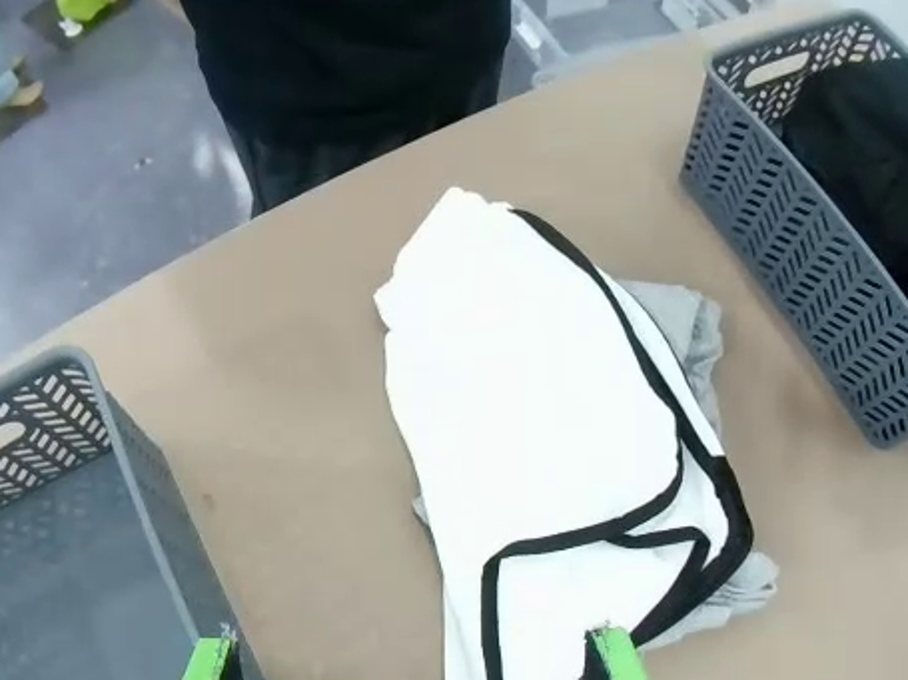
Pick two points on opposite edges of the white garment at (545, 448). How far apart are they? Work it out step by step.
Real size ~ 18.1 cm
Edge pixels: (417, 472), (705, 419)
Size in pixels = sqrt((705 - 417)**2 + (472 - 419)**2) = 293 px
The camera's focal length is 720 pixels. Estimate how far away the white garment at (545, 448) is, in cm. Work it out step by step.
Depth = focal length * real size / size in pixels = 720 * 18.1 / 293 = 44.5 cm
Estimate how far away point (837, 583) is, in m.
0.422
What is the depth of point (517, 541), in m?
0.405
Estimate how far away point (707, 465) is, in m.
0.399
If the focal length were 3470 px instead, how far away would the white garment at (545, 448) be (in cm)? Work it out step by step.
Depth = focal length * real size / size in pixels = 3470 * 18.1 / 293 = 214.4 cm
